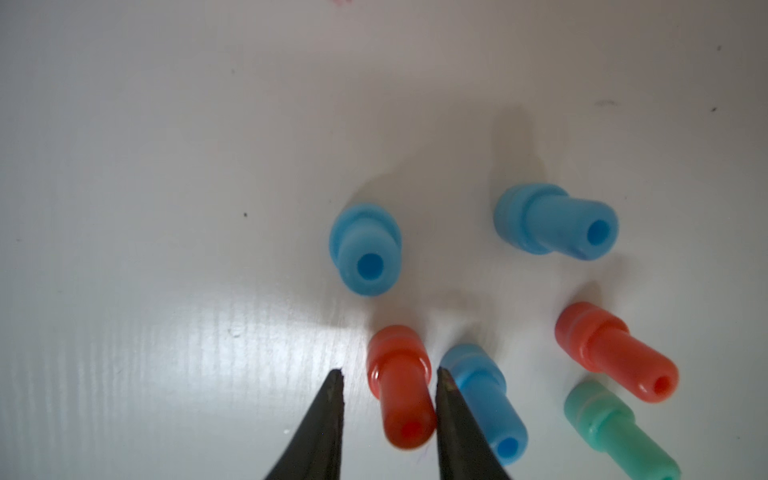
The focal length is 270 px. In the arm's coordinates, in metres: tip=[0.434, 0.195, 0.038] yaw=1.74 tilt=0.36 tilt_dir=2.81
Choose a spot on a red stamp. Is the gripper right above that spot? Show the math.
Red stamp: pixel (399, 385)
Going straight down, the gripper lands at: (391, 388)
Offset right in the picture: about 0.002 m
Offset up in the picture: about 0.004 m
Picture right, in the arm's axes = (cos(yaw), sin(yaw)) = (cos(1.74), sin(1.74)) = (-0.168, 0.986)
Picture up, in the arm's axes = (-sin(yaw), cos(yaw)) = (-0.986, -0.168)
Move = offset right * picture right + offset up * picture up = 0.002 * (-0.168, 0.986) + 0.004 * (-0.986, -0.168) = (-0.004, 0.001) m
Goal = tip + move = (0.434, 0.195) + (-0.004, 0.001) = (0.430, 0.196) m
Distance to move = sqrt((-0.004)^2 + 0.001^2) = 0.004 m
Lined up (within 0.02 m)? 0.004 < 0.02, so yes
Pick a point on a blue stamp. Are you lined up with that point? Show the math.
Blue stamp: pixel (482, 399)
Going straight down, the gripper lands at: (391, 388)
Offset right in the picture: about 0.034 m
Offset up in the picture: about -0.008 m
Picture right, in the arm's axes = (cos(yaw), sin(yaw)) = (cos(1.74), sin(1.74)) = (-0.168, 0.986)
Picture up, in the arm's axes = (-sin(yaw), cos(yaw)) = (-0.986, -0.168)
Move = offset right * picture right + offset up * picture up = 0.034 * (-0.168, 0.986) + (-0.008) * (-0.986, -0.168) = (0.002, 0.035) m
Goal = tip + move = (0.434, 0.195) + (0.002, 0.035) = (0.436, 0.230) m
Distance to move = sqrt(0.002^2 + 0.035^2) = 0.035 m
Lined up (within 0.02 m)? 0.035 >= 0.02, so no
